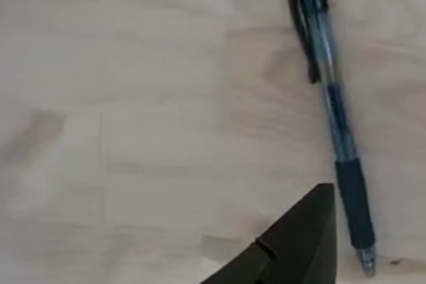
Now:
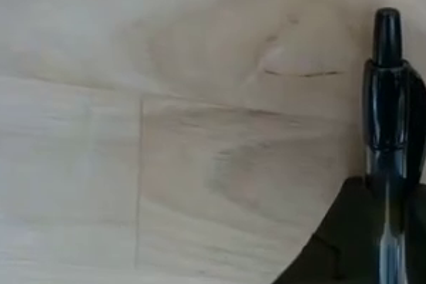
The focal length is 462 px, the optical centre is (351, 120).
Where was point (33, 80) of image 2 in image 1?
[172, 10]
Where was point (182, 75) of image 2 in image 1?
[252, 6]
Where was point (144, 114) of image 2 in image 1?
[230, 29]
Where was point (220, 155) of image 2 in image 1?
[271, 55]
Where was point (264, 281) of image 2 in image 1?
[296, 144]
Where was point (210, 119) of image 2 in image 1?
[266, 32]
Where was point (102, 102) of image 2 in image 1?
[208, 22]
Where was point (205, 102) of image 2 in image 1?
[263, 22]
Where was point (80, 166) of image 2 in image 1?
[192, 62]
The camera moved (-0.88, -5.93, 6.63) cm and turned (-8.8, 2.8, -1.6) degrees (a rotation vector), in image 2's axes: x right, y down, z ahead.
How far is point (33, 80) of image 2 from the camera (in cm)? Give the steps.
Match in image 1: (172, 10)
Lens distortion: small
Corrected for the turn = (172, 10) rotated by (8.8, -2.8, 1.6) degrees = (140, -78)
Parallax in y = -78 - 80 = -158 px
Pixels from centre = -78 - 120 = -198 px
Depth = (focal length * move down - pixels from centre * move ahead) / parallax = (462 * (-5.93) - (-198) * 6.63) / (-158) = (-2739.66 - (-1312.74)) / (-158) = -1426.92 / (-158) = 9.0 cm
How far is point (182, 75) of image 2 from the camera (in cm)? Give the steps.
Match in image 1: (252, 6)
Lens distortion: small
Corrected for the turn = (252, 6) rotated by (8.8, -2.8, 1.6) degrees = (227, -78)
Parallax in y = -78 - 75 = -153 px
Pixels from centre = -78 - 120 = -198 px
Depth = (focal length * move down - pixels from centre * move ahead) / parallax = (462 * (-5.93) - (-198) * 6.63) / (-153) = (-2739.66 - (-1312.74)) / (-153) = -1426.92 / (-153) = 9.3 cm
